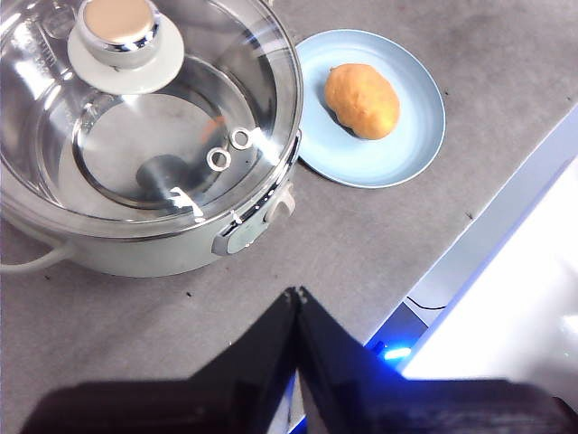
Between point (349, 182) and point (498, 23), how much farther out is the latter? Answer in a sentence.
The distance from the camera to point (498, 23) minus the distance to point (349, 182) comes out to 124 mm.

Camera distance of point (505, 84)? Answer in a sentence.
Measured from the camera, point (505, 84) is 532 mm away.

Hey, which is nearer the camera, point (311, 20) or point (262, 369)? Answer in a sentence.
For point (311, 20) versus point (262, 369), closer to the camera is point (262, 369).

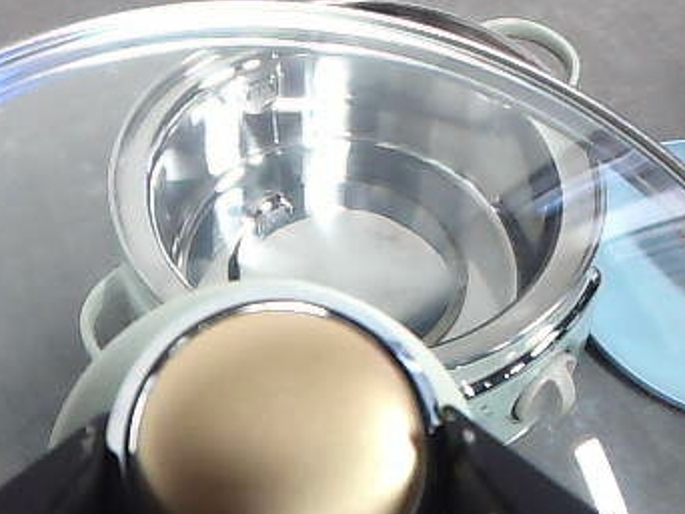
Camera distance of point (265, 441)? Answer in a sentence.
Measured from the camera, point (265, 441) is 109 mm away.

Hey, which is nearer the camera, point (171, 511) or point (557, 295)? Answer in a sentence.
For point (171, 511) versus point (557, 295), closer to the camera is point (171, 511).

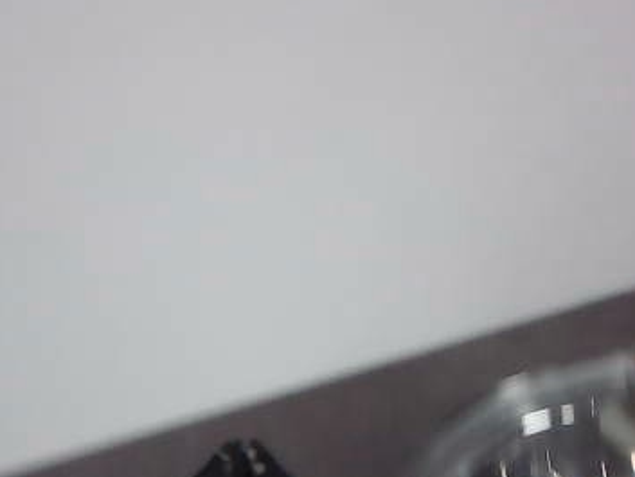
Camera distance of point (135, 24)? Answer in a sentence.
Measured from the camera, point (135, 24) is 722 mm away.

